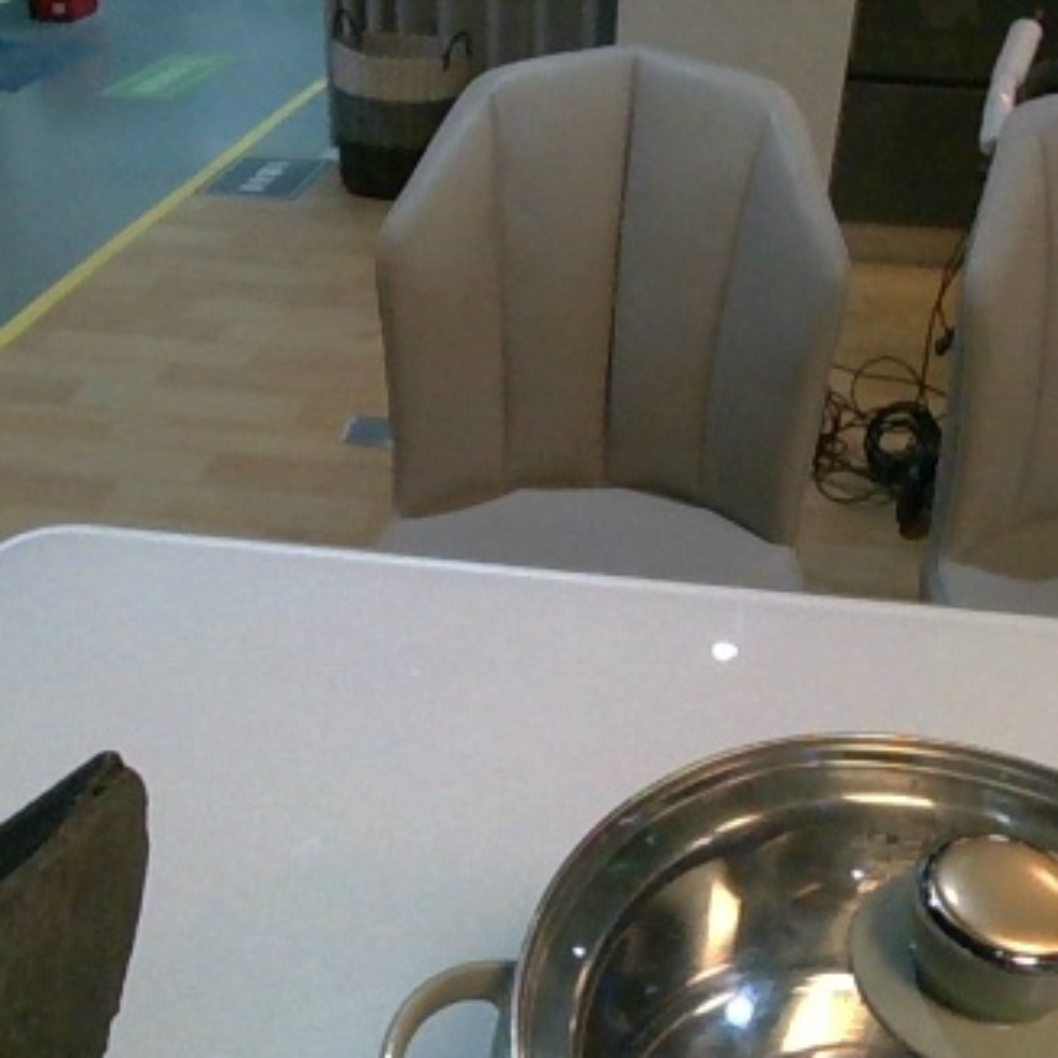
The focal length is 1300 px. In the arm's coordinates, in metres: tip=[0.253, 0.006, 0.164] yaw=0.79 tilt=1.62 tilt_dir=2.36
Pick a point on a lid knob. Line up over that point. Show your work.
Lid knob: pixel (1011, 910)
Spot straight below the gripper: below the image
Offset right in the image ≈ 0.107 m
Offset up in the image ≈ 0.152 m
Image right, in the arm's axes = (cos(yaw), sin(yaw)) = (cos(0.79), sin(0.79)) = (0.704, 0.710)
Image up, in the arm's axes = (-sin(yaw), cos(yaw)) = (-0.710, 0.704)
Move = offset right × image right + offset up × image up = 0.107 × (0.704, 0.710) + 0.152 × (-0.710, 0.704) = (-0.033, 0.183) m
Goal = tip + move = (0.253, 0.006) + (-0.033, 0.183) = (0.220, 0.189) m
Distance to move = √((-0.033)² + 0.183²) = 0.186 m
Lined up already (within 0.02 m)? 0.186 ≥ 0.02, so no
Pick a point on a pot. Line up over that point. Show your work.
Pot: pixel (629, 1040)
Spot straight below the gripper: below the image
Offset right in the image ≈ 0.024 m
Offset up in the image ≈ 0.204 m
Image right, in the arm's axes = (cos(yaw), sin(yaw)) = (cos(0.79), sin(0.79)) = (0.704, 0.710)
Image up, in the arm's axes = (-sin(yaw), cos(yaw)) = (-0.710, 0.704)
Move = offset right × image right + offset up × image up = 0.024 × (0.704, 0.710) + 0.204 × (-0.710, 0.704) = (-0.128, 0.161) m
Goal = tip + move = (0.253, 0.006) + (-0.128, 0.161) = (0.125, 0.167) m
Distance to move = √((-0.128)² + 0.161²) = 0.206 m
Lined up already (within 0.02 m)? 0.206 ≥ 0.02, so no
